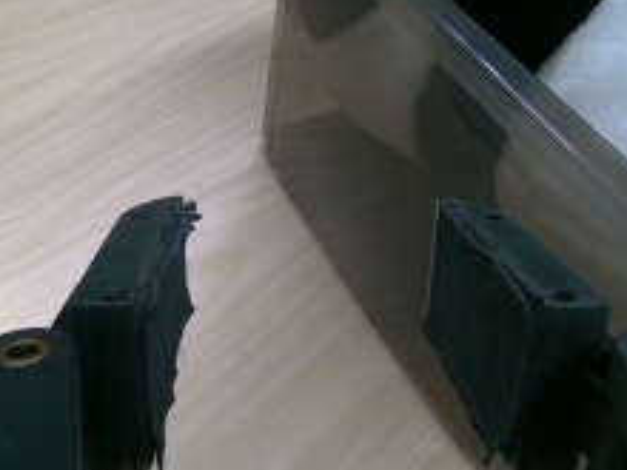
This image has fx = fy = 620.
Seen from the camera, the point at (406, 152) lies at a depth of 7.6 in.
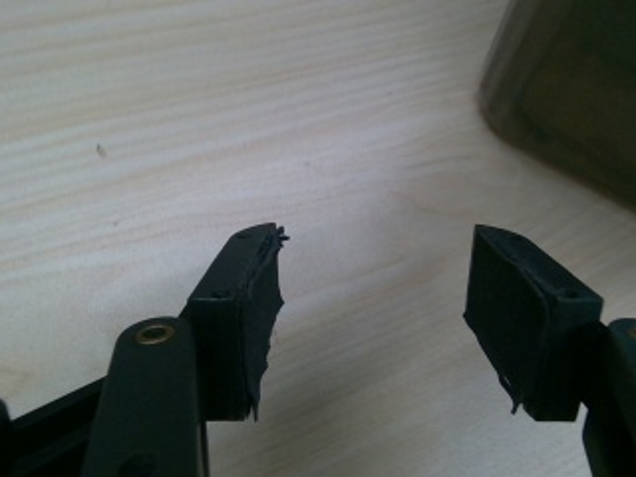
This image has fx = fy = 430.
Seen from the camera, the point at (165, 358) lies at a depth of 2.5 in.
